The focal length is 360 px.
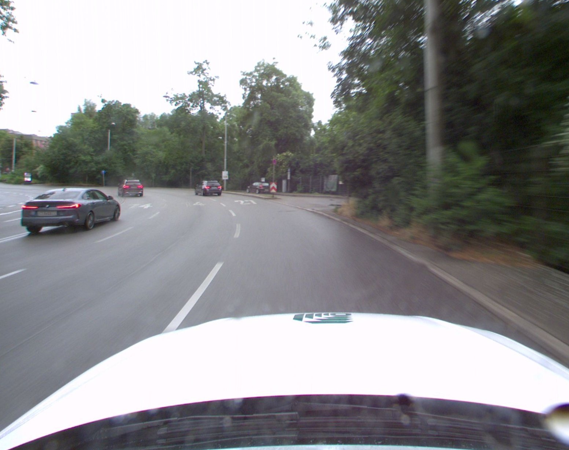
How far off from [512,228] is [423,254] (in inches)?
69.7

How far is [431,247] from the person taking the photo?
23.3 ft

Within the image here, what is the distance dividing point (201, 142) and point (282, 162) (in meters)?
32.3

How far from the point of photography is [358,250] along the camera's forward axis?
750cm

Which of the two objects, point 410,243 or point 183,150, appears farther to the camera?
point 183,150

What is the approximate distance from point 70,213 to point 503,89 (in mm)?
12149

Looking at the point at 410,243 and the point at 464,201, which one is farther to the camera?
the point at 410,243

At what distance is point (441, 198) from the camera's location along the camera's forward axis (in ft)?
23.4

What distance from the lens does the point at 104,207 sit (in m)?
14.1

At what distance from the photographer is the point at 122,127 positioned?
3156 inches

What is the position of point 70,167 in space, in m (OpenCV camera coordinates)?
(-42.08, -11.61, 74.18)

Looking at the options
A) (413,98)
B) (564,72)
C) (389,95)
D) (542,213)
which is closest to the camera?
(542,213)

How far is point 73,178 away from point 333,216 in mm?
76959

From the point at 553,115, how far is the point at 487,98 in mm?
1217

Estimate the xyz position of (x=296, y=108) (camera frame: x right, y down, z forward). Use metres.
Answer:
(1.91, -17.33, 51.93)

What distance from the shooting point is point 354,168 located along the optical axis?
12.8 metres

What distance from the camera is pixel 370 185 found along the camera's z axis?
12.6 meters

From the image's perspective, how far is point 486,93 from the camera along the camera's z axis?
291 inches

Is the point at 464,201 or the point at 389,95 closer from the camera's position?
the point at 464,201

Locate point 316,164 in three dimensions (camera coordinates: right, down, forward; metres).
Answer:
(3.88, -6.96, 40.84)

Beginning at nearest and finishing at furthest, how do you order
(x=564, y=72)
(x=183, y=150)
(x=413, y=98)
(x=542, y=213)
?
(x=542, y=213), (x=564, y=72), (x=413, y=98), (x=183, y=150)

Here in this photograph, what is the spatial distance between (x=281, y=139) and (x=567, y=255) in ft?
168

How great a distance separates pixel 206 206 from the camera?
22.2 metres
